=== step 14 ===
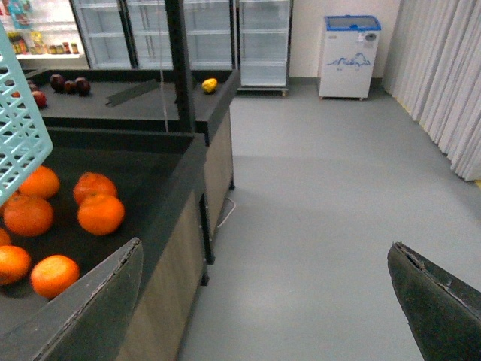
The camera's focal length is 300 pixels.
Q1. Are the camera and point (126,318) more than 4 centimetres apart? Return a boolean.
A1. True

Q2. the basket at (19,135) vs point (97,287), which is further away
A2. The basket at (19,135).

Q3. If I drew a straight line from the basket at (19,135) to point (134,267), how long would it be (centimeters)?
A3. 38.2 centimetres.

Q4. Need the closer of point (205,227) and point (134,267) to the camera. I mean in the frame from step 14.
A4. Point (134,267).

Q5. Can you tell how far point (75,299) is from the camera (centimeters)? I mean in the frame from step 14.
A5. 7.0 centimetres.

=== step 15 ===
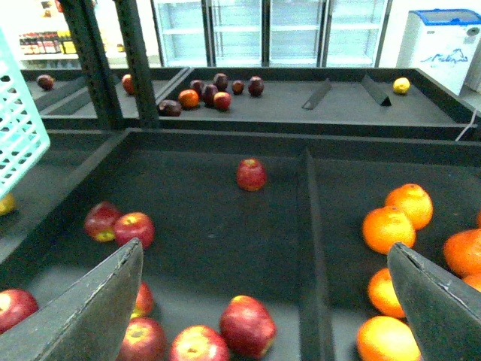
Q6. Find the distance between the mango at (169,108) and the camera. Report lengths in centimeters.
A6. 119.0 centimetres.

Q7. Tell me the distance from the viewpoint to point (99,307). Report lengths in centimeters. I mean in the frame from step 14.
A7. 7.3 centimetres.

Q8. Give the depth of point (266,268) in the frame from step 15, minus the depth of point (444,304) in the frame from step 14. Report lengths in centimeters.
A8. 51.8 centimetres.

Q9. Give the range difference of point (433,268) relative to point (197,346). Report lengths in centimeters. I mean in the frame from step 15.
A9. -29.7 centimetres.

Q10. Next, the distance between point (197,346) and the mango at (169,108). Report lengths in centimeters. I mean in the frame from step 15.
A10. 98.4 centimetres.

